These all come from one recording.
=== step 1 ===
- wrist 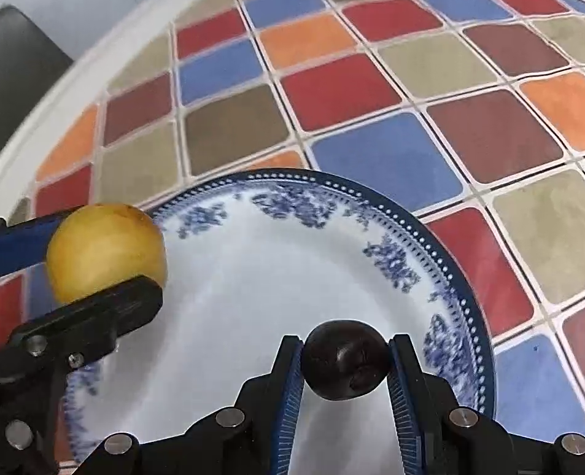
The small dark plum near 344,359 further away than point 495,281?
no
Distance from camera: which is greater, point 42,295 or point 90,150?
point 90,150
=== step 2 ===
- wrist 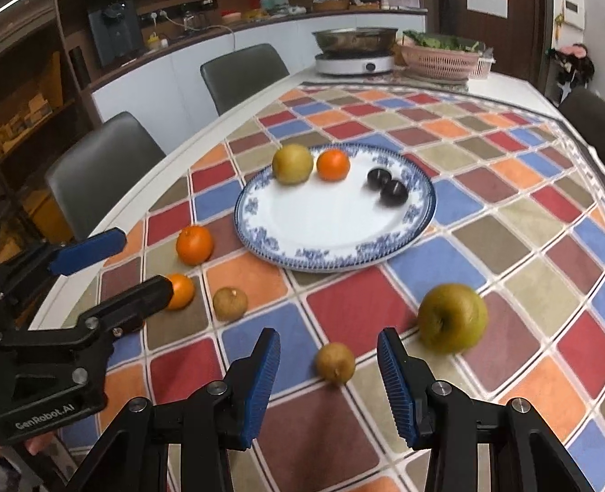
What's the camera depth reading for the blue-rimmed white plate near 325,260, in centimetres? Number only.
23.4
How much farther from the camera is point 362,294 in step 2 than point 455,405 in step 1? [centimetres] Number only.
14.1
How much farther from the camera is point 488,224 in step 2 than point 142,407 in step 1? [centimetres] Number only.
7.2
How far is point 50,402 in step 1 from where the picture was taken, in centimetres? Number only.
7.6
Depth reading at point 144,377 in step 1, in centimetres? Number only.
17.7
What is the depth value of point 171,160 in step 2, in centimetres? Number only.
49.3
